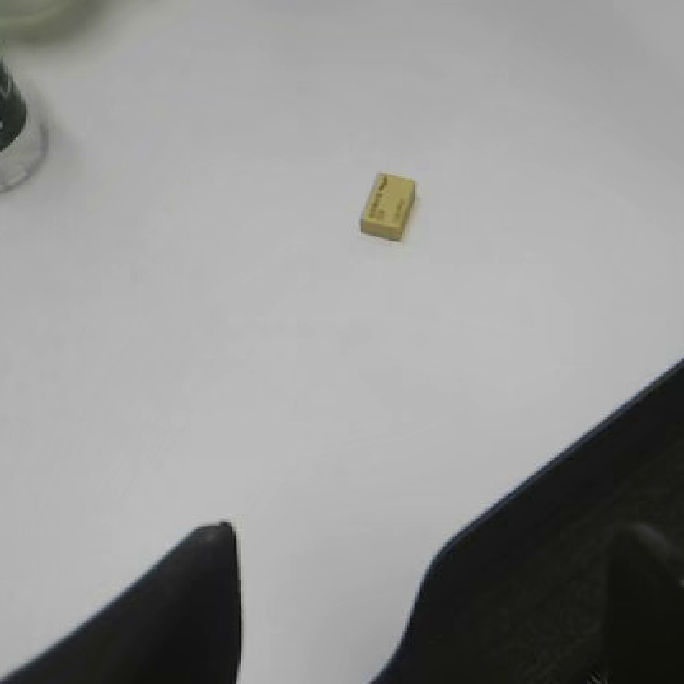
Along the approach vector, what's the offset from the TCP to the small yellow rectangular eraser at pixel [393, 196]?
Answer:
about 30.7 cm
